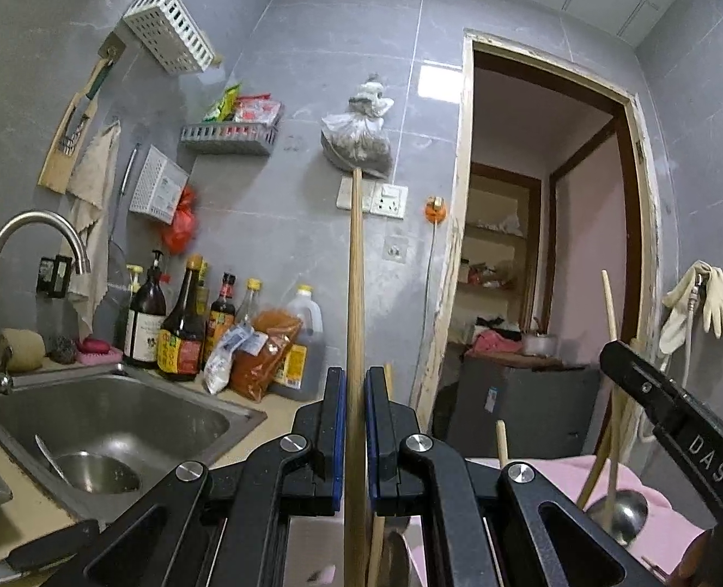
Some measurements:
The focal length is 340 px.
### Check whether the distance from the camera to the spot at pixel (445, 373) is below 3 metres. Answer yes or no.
yes

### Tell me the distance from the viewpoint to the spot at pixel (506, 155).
2.057 metres

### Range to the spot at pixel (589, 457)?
0.439 metres

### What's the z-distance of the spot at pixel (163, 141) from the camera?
0.687 metres

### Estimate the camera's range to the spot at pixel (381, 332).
0.800 metres

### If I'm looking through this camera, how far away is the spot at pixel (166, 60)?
0.540 metres

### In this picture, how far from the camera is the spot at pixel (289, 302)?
0.754 metres

